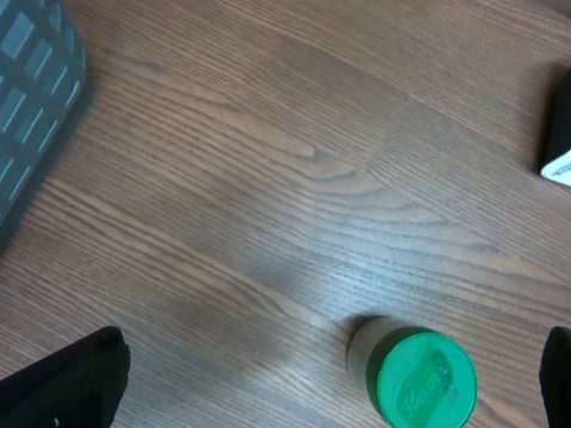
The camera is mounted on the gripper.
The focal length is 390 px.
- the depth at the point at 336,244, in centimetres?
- approx. 32.4 cm
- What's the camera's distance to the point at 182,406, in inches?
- approx. 11.8 in
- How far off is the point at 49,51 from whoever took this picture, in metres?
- approx. 0.239 m
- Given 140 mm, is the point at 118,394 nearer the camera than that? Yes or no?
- yes
